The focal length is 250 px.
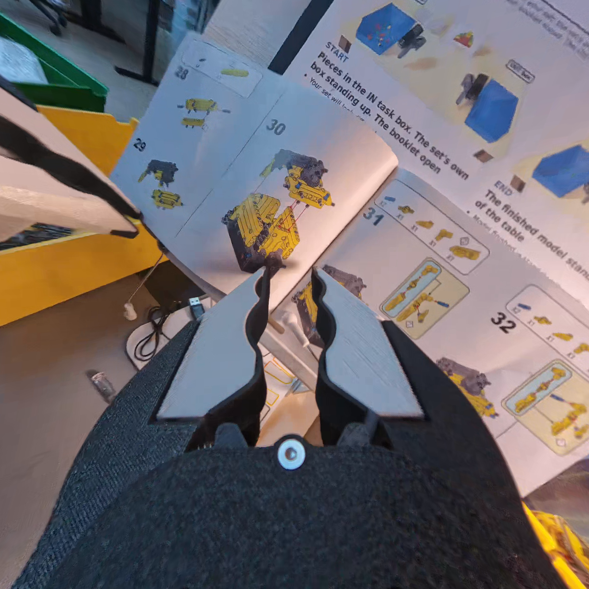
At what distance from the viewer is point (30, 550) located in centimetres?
16.6

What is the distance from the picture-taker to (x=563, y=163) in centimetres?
13.6

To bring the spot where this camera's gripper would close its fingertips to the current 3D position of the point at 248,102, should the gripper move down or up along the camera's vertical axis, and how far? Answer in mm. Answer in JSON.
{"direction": "up", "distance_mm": 109}

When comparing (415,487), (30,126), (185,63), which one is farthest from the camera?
(185,63)

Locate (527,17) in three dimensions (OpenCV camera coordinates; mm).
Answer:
(127, -152, 135)

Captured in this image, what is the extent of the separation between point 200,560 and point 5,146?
0.196 metres

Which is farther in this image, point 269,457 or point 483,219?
point 483,219

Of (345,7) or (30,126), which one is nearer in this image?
(30,126)

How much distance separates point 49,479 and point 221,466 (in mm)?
246

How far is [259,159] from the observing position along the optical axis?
6.17 inches

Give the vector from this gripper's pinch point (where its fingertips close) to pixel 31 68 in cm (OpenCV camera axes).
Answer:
(-40.0, -33.0, 22.4)

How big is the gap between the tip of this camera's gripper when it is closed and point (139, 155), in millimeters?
141

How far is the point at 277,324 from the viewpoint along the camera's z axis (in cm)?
17.2

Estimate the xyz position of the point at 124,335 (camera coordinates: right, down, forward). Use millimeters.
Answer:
(-193, 46, 280)

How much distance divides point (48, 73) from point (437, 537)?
0.711 m

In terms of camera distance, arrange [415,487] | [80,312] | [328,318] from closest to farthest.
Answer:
[415,487] < [328,318] < [80,312]

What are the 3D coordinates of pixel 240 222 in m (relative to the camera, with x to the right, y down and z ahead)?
(-0.035, -0.047, 0.161)

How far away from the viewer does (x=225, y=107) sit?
0.534ft

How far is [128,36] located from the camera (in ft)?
10.000

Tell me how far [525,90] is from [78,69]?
60.7cm

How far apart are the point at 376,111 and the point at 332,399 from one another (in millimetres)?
167

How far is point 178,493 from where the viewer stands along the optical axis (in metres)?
0.046

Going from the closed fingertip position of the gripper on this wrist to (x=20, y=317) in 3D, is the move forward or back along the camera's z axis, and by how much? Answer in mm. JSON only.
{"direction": "forward", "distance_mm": 88}

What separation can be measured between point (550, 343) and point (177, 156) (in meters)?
0.253

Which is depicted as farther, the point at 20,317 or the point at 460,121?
the point at 20,317

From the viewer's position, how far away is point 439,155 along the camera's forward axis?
147 mm

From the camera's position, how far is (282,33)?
160 mm
